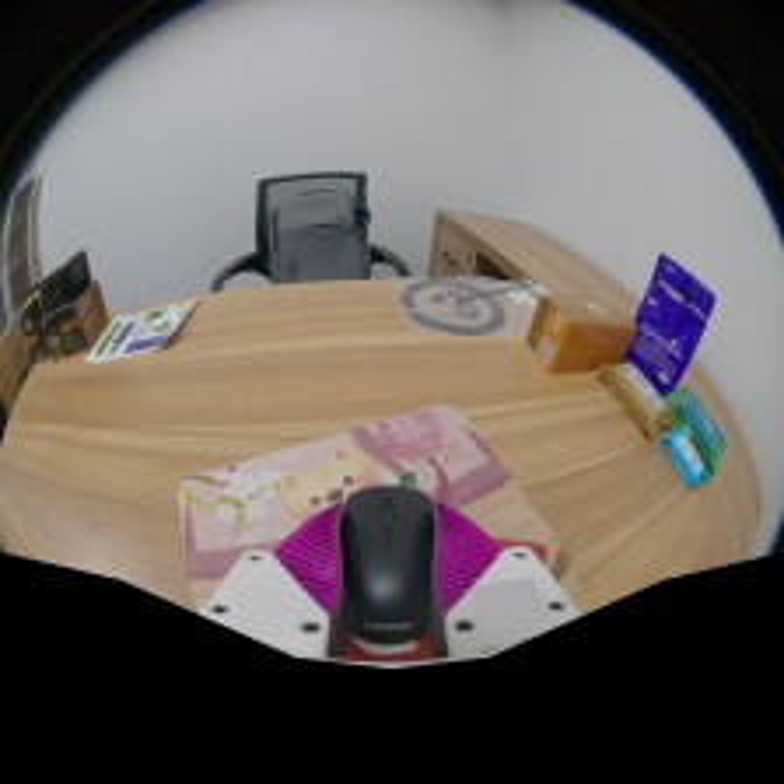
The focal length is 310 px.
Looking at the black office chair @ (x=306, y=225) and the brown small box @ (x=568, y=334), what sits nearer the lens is the brown small box.
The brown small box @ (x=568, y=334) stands 8 centimeters high.
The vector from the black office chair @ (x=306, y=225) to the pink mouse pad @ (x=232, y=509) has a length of 95 centimeters.
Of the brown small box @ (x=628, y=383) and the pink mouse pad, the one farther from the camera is the brown small box.
